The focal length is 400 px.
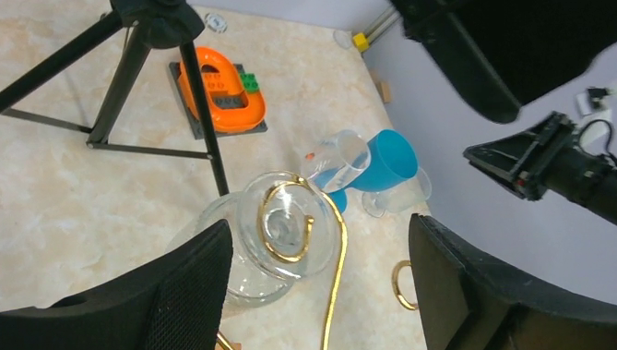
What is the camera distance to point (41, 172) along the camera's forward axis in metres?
0.457

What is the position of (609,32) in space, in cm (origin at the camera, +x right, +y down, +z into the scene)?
(11.7, -5.5, 14.8)

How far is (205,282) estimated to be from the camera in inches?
4.40

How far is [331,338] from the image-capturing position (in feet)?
1.931

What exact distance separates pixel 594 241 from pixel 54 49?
2.972 feet

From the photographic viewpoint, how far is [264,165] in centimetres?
64.4

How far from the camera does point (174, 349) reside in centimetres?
9.0

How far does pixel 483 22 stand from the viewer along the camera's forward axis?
0.159 meters

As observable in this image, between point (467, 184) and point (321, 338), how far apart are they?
0.490 m

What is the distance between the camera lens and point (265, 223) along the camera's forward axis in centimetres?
19.5

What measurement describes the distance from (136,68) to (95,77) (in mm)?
216

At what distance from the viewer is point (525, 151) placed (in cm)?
47.8

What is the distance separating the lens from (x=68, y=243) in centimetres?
44.5

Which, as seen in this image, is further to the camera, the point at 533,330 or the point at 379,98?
the point at 379,98

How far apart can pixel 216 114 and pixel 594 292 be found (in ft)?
2.414

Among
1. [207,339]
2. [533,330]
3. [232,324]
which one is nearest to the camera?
[533,330]

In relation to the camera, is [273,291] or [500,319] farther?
[273,291]

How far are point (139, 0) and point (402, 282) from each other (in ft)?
2.008

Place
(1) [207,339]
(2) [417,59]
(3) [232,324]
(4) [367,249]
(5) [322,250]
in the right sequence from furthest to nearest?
(2) [417,59], (4) [367,249], (3) [232,324], (5) [322,250], (1) [207,339]

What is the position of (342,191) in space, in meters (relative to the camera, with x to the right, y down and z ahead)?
(0.062, 0.030, 0.717)

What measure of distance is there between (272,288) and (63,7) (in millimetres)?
539

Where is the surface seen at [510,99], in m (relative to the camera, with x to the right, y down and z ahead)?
(0.089, -0.033, 0.170)

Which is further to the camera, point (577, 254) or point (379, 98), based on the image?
point (379, 98)
